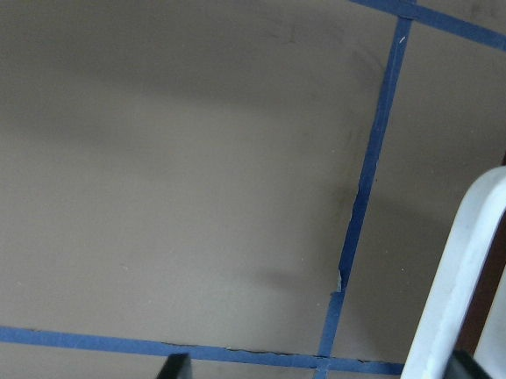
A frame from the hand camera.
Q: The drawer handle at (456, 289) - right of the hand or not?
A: Yep
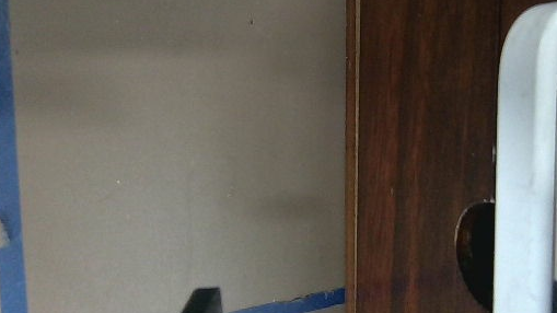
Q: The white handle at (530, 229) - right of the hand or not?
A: Yep
